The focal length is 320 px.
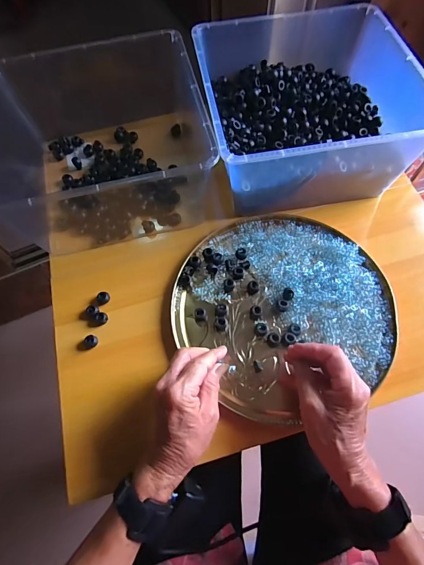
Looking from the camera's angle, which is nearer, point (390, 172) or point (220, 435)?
point (220, 435)

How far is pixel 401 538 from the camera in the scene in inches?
11.42

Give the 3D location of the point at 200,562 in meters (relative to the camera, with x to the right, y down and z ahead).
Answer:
(-0.013, 0.332, 0.383)

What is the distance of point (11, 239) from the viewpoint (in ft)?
3.44

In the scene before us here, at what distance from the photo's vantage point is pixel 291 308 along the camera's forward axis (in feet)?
1.45

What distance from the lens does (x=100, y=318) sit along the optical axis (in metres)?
0.45

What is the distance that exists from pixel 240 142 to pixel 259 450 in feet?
1.52

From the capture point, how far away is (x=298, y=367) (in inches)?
14.87

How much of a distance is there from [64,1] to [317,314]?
2237mm

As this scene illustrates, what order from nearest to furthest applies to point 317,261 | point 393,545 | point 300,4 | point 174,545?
1. point 393,545
2. point 174,545
3. point 317,261
4. point 300,4

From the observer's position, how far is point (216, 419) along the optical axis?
33.7 cm

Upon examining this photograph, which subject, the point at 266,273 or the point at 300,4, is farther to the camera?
the point at 300,4

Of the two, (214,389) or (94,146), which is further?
(94,146)

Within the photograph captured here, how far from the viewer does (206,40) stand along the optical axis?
51.6 cm

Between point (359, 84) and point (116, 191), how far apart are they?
453 millimetres

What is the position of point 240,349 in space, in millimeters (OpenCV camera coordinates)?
(38, 88, 428)

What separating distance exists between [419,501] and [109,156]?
114.9cm

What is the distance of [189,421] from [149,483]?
0.07 metres

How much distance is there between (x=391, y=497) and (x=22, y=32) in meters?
2.31

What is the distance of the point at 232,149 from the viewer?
0.49 metres

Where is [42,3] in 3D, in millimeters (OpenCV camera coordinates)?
(-888, -1458, 1692)

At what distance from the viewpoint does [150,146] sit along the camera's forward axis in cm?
58.9

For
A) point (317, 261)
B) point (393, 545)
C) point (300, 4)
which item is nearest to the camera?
point (393, 545)
